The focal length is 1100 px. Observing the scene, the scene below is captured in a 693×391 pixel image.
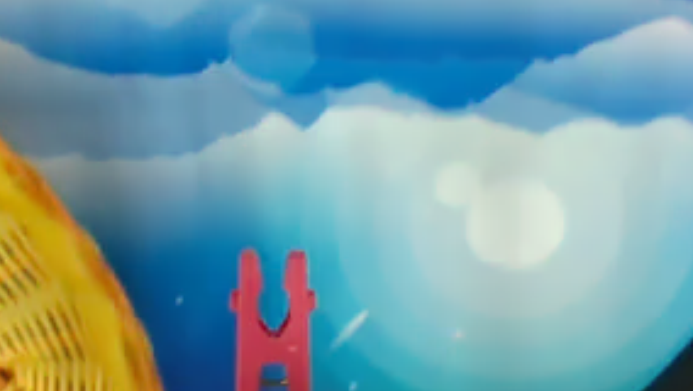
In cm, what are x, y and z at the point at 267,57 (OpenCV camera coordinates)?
(-2.2, -3.9, 30.7)

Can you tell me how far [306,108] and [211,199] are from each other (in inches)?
1.59

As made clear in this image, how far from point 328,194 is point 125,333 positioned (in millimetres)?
71

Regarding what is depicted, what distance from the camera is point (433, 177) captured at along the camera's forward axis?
1.057ft

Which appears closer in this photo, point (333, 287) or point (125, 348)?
point (125, 348)

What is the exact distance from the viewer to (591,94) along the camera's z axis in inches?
12.29

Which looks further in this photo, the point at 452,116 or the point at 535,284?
the point at 535,284

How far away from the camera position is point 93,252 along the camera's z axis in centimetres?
29.1

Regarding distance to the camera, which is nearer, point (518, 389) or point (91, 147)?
point (91, 147)

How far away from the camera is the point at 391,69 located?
1.014ft

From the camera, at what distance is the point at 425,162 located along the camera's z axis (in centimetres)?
32.0

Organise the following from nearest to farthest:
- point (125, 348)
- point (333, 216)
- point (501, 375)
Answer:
point (125, 348) < point (333, 216) < point (501, 375)

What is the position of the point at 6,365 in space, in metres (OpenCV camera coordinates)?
(-0.104, 0.052, 0.335)

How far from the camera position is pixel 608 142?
0.318 m

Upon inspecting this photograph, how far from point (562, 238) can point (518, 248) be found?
0.013 meters

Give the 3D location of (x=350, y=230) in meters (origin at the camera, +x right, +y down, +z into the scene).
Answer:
(0.001, 0.011, 0.330)

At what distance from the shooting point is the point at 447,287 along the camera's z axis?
0.337 metres

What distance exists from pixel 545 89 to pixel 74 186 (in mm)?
140

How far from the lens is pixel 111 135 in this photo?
0.317 m

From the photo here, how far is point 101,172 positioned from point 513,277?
12.7 cm

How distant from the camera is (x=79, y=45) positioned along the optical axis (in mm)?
306

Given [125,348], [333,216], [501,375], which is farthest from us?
[501,375]

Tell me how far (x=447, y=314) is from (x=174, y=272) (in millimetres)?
85
